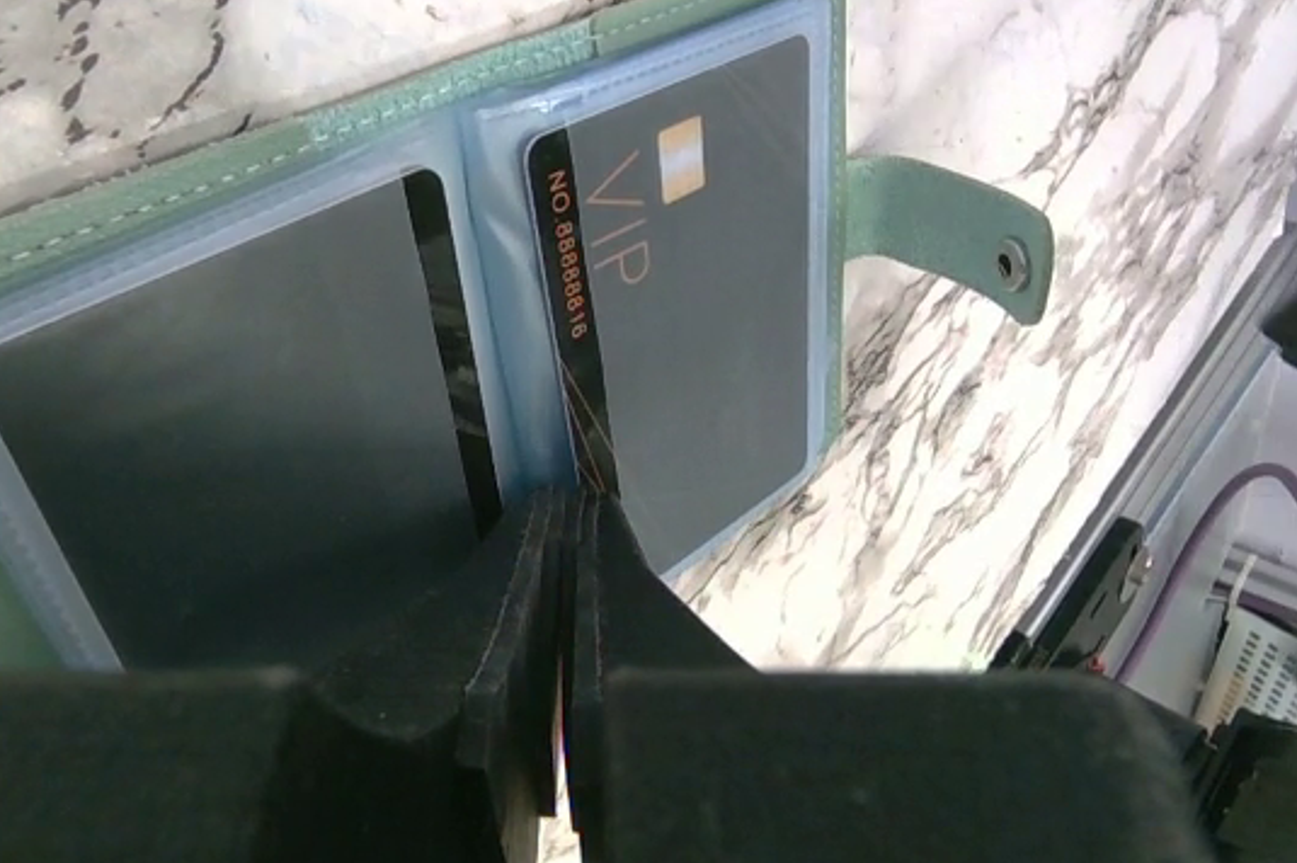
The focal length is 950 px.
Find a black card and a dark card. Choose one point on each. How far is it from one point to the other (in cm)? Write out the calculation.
Black card: pixel (670, 199), depth ≈ 13.8 cm
Dark card: pixel (246, 439), depth ≈ 10.6 cm
Difference in the image plane ≈ 5.9 cm
Depth difference = 13.8 - 10.6 = 3.2 cm
Straight-line distance = √(difference in the image plane² + depth difference²) = √(5.9² + 3.2²) = 6.7 cm
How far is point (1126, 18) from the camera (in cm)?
25.9
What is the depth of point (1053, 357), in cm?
30.6
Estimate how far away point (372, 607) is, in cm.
12.6
